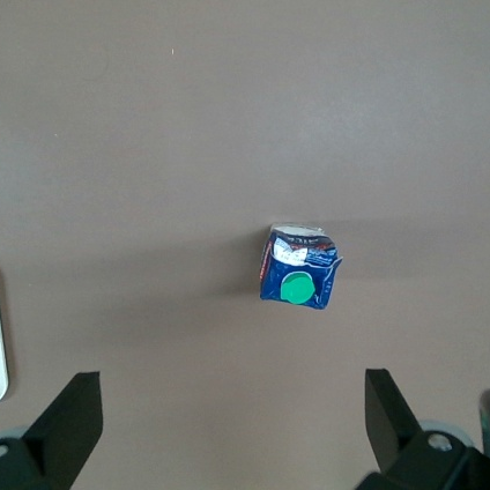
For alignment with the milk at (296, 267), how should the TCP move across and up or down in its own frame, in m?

0.046 to the right, 0.024 down

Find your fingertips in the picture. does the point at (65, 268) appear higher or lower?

higher

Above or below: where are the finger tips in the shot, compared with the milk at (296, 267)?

below

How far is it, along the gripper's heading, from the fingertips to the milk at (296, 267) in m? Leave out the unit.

0.275

